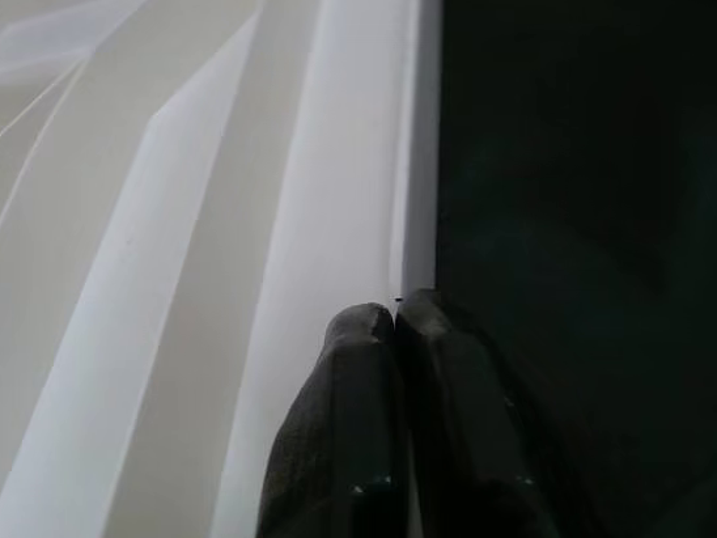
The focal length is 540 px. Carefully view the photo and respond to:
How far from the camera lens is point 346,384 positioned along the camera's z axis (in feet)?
0.22

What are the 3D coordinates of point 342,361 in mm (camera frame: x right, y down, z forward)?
(-2, 12, 70)

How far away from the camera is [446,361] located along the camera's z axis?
0.07m

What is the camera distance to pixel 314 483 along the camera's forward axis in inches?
2.28

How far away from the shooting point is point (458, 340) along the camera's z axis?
0.07 meters

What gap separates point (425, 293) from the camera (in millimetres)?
96

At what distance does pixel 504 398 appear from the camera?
0.203ft

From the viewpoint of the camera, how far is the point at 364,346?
0.07m

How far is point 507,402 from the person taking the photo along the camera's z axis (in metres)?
0.06

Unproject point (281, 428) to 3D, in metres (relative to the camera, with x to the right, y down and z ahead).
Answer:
(-0.010, 0.021, 0.068)

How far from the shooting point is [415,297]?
0.09 m
